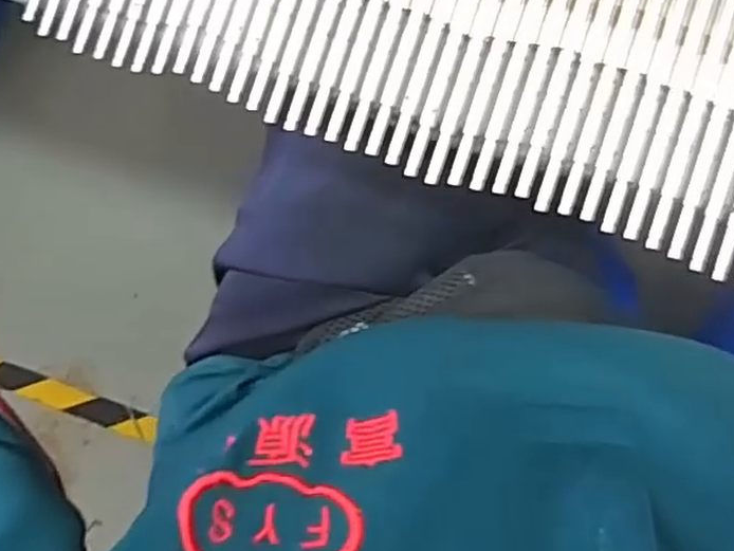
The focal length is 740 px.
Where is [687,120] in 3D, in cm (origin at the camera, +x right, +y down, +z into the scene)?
(14.0, -7.0, 31.5)

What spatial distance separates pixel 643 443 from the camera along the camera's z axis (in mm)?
234

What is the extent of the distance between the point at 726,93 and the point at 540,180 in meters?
0.088

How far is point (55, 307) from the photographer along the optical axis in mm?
1143

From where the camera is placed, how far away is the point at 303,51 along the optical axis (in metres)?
0.331

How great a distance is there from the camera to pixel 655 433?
0.238 metres

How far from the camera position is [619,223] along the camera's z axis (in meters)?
0.326

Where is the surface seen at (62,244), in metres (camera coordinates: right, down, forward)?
(-0.461, -0.056, 1.129)

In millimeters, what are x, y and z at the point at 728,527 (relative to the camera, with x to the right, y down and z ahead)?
(98, 65, 219)

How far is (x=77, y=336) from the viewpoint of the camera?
1157 mm

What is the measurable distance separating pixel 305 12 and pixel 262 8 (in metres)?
0.020

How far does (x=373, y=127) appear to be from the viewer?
333mm

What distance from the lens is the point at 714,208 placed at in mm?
319

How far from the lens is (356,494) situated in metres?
0.216
